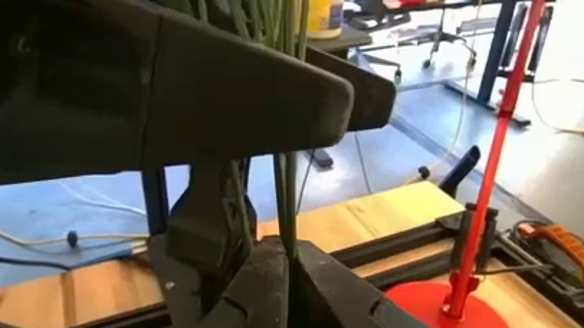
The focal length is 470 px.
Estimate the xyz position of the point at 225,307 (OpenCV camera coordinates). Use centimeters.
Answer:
(-1.1, 2.2, 7.2)

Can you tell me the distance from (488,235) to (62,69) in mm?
516

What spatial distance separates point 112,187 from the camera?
7.300 ft

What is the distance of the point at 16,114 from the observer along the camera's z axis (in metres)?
0.086

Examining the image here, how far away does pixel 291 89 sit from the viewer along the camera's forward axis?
0.089 metres

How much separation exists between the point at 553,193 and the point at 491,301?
6.506ft

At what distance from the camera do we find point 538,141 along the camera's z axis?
8.970ft

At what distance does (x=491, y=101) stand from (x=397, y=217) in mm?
2763

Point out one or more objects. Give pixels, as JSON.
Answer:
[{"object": "thin stems", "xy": [286, 212]}]

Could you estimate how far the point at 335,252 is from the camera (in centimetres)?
60.5

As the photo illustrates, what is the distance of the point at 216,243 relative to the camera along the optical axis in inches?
16.12

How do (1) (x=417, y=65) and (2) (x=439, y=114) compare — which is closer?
(2) (x=439, y=114)

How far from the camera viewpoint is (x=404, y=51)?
377.3 centimetres

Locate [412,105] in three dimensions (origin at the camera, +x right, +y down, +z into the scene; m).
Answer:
(0.777, -0.380, 3.173)

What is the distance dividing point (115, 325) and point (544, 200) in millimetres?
2183

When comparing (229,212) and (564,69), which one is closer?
(229,212)

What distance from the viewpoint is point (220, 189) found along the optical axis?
0.407 meters

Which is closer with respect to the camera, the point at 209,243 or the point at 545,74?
the point at 209,243
